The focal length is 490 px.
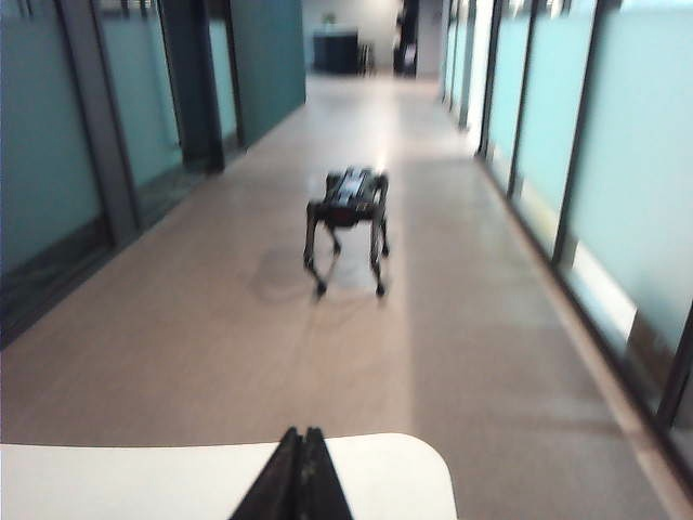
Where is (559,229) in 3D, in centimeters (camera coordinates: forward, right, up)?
(250.1, 104.5, 14.8)

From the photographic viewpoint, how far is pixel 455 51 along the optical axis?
584.6 cm

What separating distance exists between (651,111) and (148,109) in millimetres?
2945

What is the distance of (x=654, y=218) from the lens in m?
1.638

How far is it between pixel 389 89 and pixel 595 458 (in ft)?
22.173

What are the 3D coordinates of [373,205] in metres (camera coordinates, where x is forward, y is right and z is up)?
(2.126, 0.088, 0.230)

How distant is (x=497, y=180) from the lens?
3.925 m

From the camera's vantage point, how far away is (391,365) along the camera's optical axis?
181.6cm

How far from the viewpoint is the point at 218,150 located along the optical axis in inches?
172.71

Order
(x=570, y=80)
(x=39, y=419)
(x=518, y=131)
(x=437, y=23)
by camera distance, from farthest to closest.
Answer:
1. (x=437, y=23)
2. (x=518, y=131)
3. (x=570, y=80)
4. (x=39, y=419)

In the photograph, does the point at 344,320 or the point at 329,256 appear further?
the point at 329,256

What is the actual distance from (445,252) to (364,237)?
0.503m

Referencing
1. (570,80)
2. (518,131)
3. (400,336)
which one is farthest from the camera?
(518,131)

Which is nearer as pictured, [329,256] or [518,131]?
[329,256]

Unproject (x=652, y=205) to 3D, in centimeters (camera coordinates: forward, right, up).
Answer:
(165.7, 100.3, 17.8)

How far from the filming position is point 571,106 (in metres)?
2.468

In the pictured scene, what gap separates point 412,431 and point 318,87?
675.3 centimetres

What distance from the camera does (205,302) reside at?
2.264 metres

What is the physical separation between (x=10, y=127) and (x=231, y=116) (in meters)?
2.915

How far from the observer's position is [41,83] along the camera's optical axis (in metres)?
2.241

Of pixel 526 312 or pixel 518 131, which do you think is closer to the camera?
pixel 526 312

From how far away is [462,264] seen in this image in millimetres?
2577

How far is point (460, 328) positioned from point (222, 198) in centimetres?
227.5
